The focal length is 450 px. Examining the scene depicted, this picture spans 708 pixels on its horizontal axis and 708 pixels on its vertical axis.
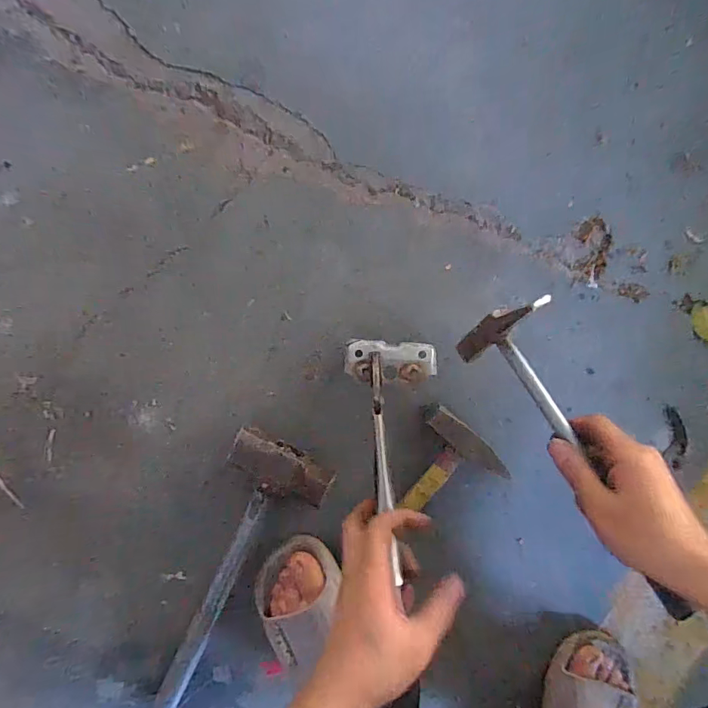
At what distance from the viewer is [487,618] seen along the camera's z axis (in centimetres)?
54.7

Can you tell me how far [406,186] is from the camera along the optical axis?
46.3 centimetres

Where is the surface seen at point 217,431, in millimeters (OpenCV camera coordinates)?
(-145, 83, 489)

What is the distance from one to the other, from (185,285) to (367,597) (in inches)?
13.56

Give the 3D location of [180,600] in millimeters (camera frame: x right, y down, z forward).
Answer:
(-196, 280, 519)

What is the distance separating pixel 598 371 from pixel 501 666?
1.265 ft

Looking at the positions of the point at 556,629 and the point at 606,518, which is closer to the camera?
the point at 606,518

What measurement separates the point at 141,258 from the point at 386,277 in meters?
0.251

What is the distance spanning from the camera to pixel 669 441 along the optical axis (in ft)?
1.626

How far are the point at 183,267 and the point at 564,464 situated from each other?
0.406 meters

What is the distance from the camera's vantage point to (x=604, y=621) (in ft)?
1.684

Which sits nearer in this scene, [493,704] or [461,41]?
[461,41]

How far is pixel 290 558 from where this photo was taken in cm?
49.2

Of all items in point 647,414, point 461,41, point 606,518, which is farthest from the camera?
point 647,414

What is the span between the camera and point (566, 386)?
0.489 meters

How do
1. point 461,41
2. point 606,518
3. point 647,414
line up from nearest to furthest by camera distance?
point 606,518 < point 461,41 < point 647,414

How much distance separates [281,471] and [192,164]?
32.2 cm

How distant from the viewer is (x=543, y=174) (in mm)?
464

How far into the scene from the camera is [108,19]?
17.57 inches

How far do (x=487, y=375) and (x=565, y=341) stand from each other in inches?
3.75

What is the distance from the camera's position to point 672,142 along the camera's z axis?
1.546 feet

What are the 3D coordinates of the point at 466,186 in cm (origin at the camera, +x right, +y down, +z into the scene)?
(11.9, -17.7, 46.5)

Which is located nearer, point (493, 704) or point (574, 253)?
point (574, 253)
